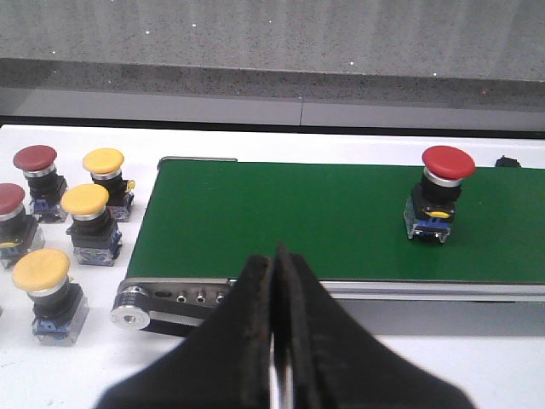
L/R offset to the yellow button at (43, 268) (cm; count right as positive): -16.5
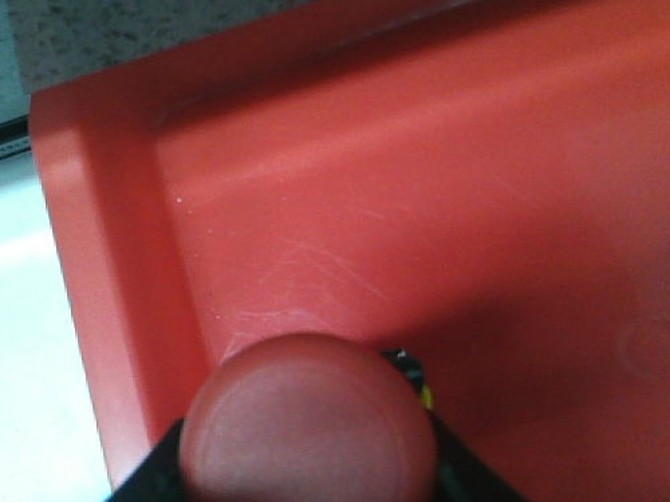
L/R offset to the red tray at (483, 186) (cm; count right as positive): 4.6
